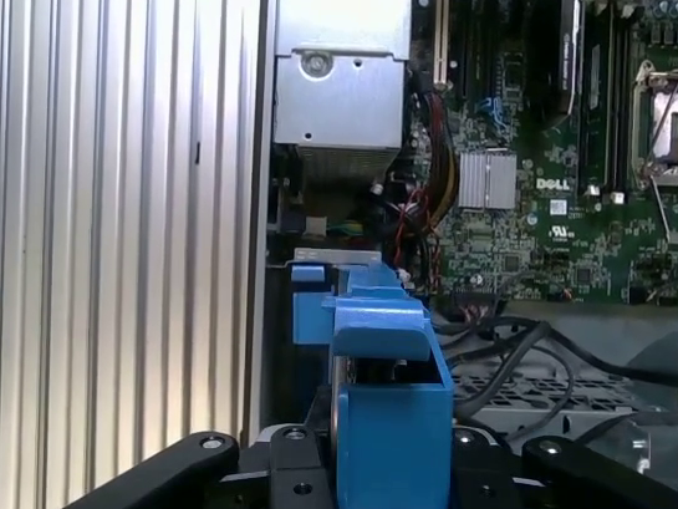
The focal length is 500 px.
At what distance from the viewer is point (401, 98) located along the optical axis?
24.0 cm

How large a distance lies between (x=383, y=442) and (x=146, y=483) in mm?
48

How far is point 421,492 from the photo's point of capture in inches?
4.01

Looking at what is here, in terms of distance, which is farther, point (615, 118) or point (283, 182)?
point (615, 118)

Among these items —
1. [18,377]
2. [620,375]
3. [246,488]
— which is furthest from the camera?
[18,377]

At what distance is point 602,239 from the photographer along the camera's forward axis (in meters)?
0.388

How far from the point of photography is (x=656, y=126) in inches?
15.08

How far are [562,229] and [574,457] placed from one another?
30.9 centimetres

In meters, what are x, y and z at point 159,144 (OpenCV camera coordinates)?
(-0.147, -0.090, 0.402)

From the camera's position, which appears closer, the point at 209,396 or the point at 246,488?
the point at 246,488

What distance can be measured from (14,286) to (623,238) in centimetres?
48.7

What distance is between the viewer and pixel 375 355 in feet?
0.343

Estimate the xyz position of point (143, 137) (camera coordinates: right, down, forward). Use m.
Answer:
(-0.160, -0.096, 0.399)

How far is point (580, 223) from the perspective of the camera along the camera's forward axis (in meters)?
0.387

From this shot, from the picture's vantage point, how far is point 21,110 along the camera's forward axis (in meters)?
0.389

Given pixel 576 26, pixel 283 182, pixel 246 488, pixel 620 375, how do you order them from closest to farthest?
pixel 246 488 → pixel 283 182 → pixel 576 26 → pixel 620 375

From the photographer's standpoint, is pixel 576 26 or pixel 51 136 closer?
pixel 576 26

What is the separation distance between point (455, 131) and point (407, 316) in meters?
0.304

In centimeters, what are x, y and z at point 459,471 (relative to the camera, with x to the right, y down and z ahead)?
(2.6, 4.6, 10.4)

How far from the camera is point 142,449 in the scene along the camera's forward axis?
1.294 ft

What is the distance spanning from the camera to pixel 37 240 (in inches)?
15.31

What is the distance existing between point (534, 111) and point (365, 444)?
0.334 m

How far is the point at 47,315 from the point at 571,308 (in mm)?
421
